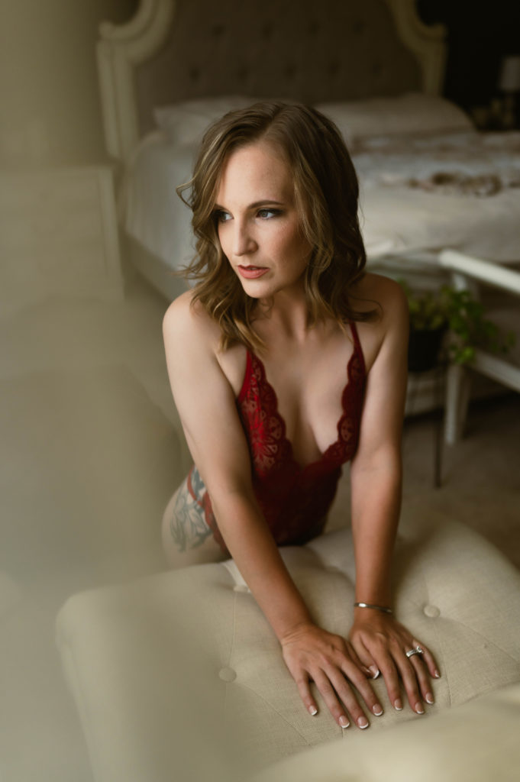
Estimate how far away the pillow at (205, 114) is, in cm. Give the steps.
Edge pixels: (154, 120), (255, 102)
Real size ≈ 36.5 cm
Size in the image = √((255 − 154)² + (120 − 102)²) = 103 px
Focal length ≈ 590 px
Distance from the camera = focal length × real size ÷ size in the image = 590 × 36.5 ÷ 103 = 209.1 cm
